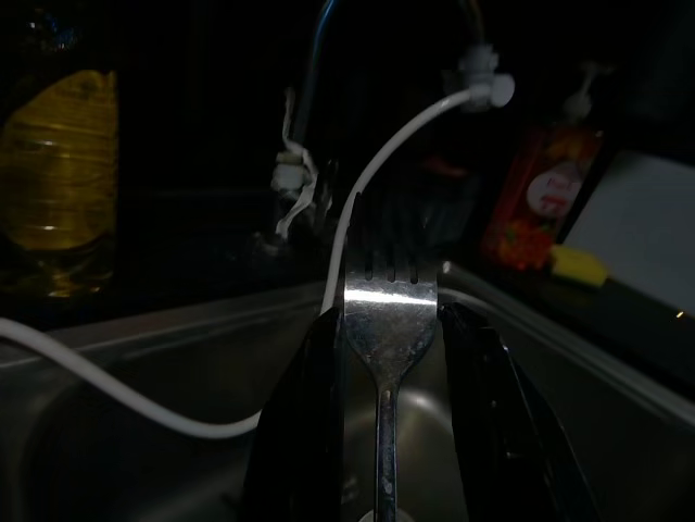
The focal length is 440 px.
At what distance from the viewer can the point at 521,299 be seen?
572 mm

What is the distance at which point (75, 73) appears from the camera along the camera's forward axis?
0.915ft

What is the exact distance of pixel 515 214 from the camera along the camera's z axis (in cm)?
59.2

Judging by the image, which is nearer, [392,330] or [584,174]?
[392,330]

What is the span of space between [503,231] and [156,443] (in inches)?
18.94

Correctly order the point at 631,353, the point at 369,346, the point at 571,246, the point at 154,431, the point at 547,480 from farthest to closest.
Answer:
the point at 571,246, the point at 631,353, the point at 154,431, the point at 369,346, the point at 547,480

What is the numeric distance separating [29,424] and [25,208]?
0.469 ft

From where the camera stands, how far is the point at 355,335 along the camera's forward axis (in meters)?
0.108

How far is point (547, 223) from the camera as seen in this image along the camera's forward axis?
599 mm

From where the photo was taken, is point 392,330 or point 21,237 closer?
point 392,330

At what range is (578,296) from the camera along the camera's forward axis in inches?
23.79

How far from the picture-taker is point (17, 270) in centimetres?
31.1

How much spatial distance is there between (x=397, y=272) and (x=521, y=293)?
50.8 centimetres

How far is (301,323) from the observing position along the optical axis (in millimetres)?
456

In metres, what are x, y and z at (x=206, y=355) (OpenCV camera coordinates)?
(-0.127, 0.087, 0.384)

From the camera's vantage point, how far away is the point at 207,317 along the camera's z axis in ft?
1.264

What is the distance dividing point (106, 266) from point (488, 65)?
386 millimetres

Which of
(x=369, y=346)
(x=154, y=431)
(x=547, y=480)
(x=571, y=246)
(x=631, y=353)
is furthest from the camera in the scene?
(x=571, y=246)

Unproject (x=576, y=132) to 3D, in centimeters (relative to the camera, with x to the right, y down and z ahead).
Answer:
(28.4, -15.7, 55.4)

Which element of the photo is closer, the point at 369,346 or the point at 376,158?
the point at 369,346

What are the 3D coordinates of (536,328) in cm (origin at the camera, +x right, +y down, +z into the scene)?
(23.0, 9.0, 54.3)

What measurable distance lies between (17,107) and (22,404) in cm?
18.5

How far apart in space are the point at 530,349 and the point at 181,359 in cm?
40.5
